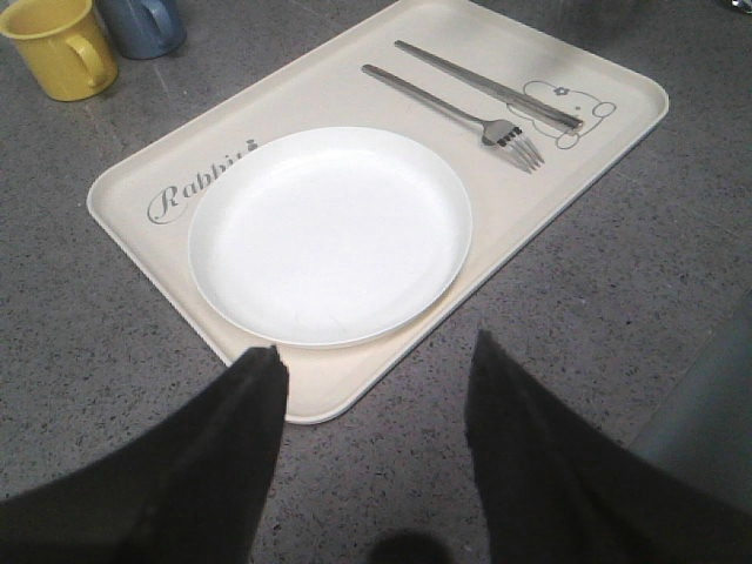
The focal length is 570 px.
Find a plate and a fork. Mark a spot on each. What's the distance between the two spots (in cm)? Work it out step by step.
Plate: at (333, 234), depth ≈ 38.8 cm
Fork: at (499, 132), depth ≈ 43.5 cm
Gap across the image ≈ 14.6 cm
Depth gap = 43.5 - 38.8 = 4.7 cm
Distance = √(gap across the image² + depth gap²) = √(14.6² + 4.7²) = 15.3 cm
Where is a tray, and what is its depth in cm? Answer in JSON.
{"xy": [142, 200], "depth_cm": 42.5}
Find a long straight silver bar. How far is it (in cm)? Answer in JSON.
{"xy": [529, 105], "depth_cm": 46.0}
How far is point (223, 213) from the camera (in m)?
0.397
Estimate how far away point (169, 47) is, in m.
0.540
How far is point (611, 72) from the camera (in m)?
0.470
